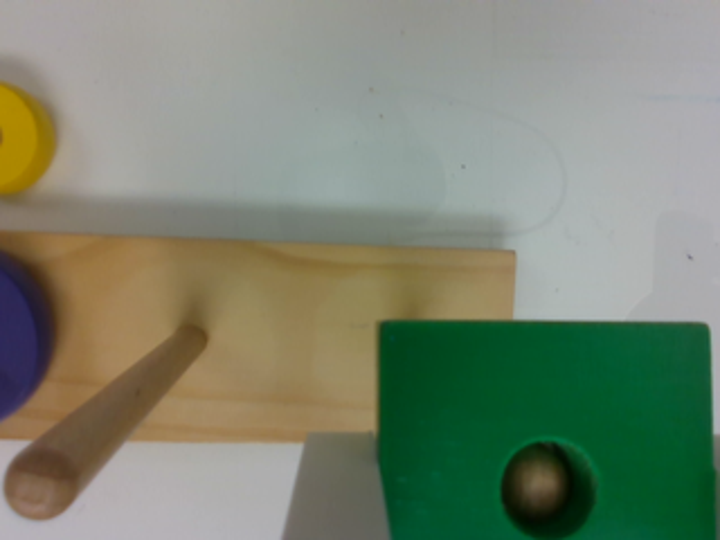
How far does the spot at (158, 124) lie from the point of view of this shot (millimeters)? Format: JSON
=> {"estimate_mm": 306}
What's the depth of the spot at (664, 277) in this frame (millimeters)? Format: JSON
=> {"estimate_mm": 321}
Tell me how far into the scene the spot at (106, 259) sits, measured from the camera. In millimeters, please. Format: JSON
=> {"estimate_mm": 287}
What distance is the spot at (516, 95) from the camera at (millimeters)? Format: JSON
=> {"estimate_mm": 314}
Find the depth of the spot at (394, 192). In millimeters, please. Format: JSON
=> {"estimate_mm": 313}
Estimate depth: the spot at (77, 151). In millimeters, please. Format: JSON
=> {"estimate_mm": 305}
Depth reading at the spot at (253, 455) (millimeters)? Format: JSON
=> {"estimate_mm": 314}
